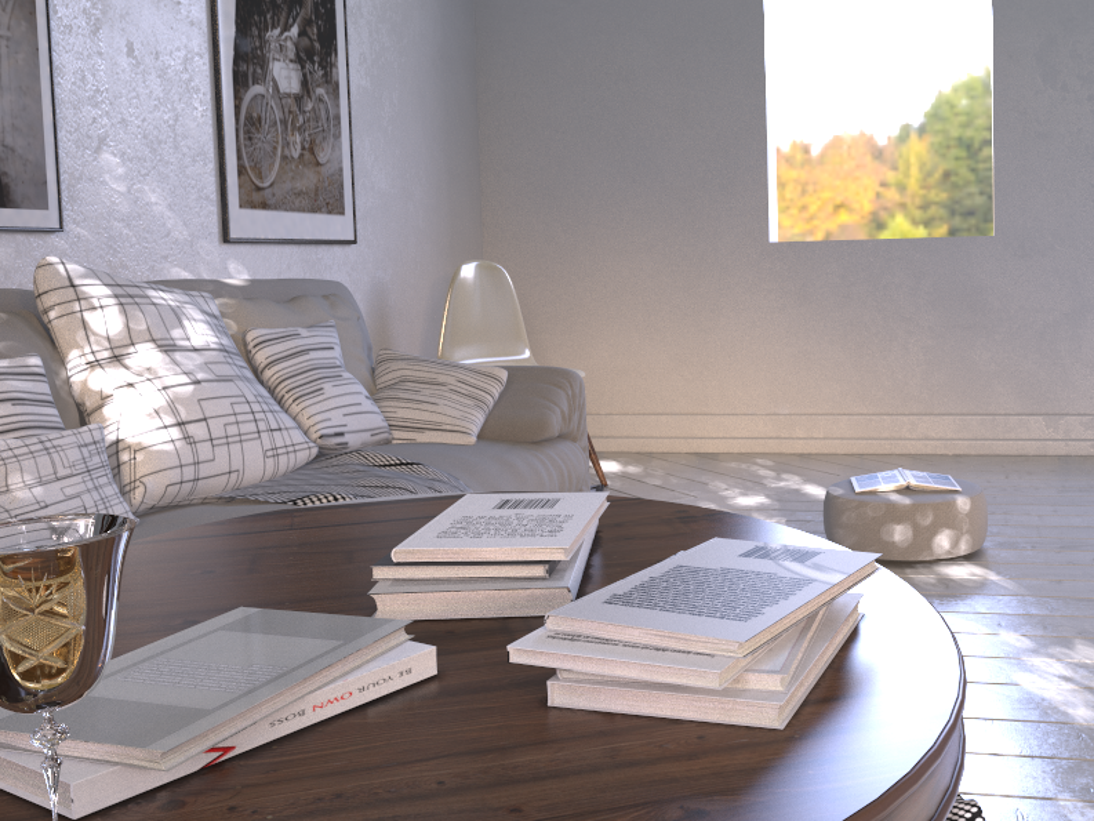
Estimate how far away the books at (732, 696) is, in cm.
79.0
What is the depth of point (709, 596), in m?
0.792
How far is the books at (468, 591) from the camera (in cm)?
102.4
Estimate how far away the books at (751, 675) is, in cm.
79.6
